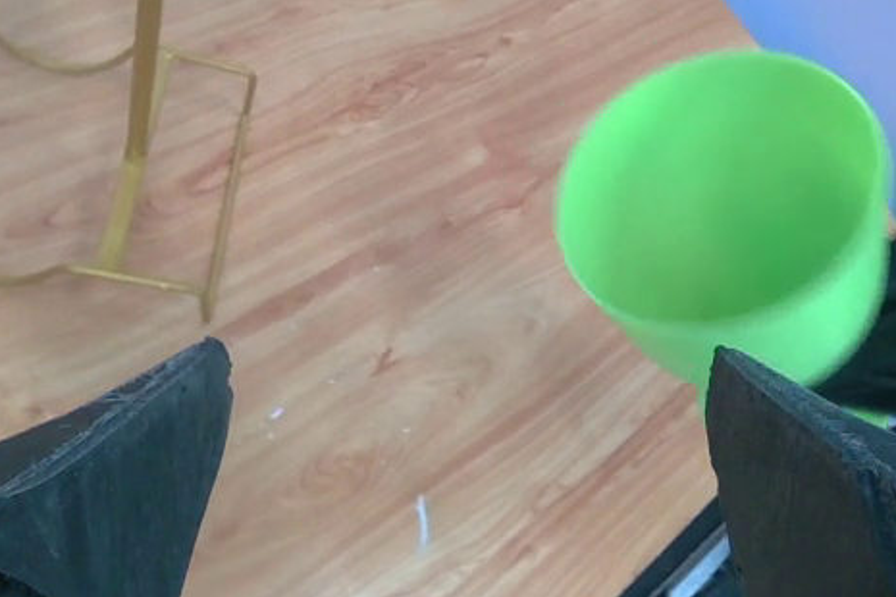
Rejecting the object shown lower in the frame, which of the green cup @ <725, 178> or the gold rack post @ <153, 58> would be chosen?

the gold rack post

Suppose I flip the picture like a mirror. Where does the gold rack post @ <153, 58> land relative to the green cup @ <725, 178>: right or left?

right

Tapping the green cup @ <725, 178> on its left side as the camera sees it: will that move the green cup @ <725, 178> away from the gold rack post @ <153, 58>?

yes

